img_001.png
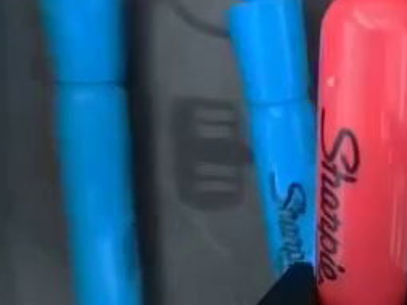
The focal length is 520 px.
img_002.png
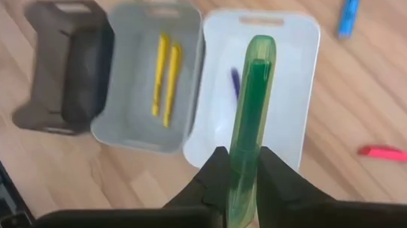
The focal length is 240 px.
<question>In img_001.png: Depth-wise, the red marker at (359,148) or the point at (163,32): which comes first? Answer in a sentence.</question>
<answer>Out of the red marker at (359,148) and the point at (163,32), closest to the camera is the red marker at (359,148).</answer>
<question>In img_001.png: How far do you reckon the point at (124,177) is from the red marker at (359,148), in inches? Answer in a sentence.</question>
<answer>The straight-line distance between the point at (124,177) and the red marker at (359,148) is 3.2 in.</answer>
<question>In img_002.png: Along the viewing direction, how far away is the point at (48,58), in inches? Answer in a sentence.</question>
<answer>The distance between the camera and the point at (48,58) comes out to 16.6 in.</answer>
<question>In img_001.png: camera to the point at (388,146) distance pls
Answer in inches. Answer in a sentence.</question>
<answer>The distance from the camera to the point at (388,146) is 3.0 in.</answer>
